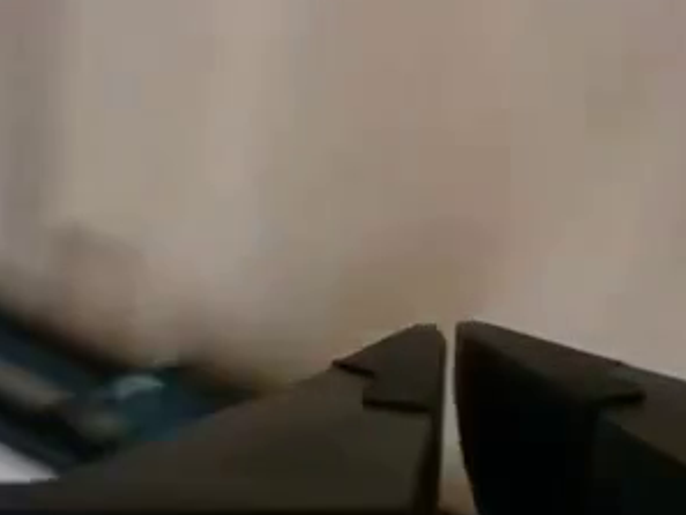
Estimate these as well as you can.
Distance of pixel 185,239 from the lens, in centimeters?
30.4 centimeters
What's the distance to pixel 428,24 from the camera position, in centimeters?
22.9 centimeters
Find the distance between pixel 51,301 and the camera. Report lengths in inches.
13.9 inches
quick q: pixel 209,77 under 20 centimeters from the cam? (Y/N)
N
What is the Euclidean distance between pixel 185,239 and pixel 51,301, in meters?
0.091 meters
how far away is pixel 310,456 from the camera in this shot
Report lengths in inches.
2.1 inches
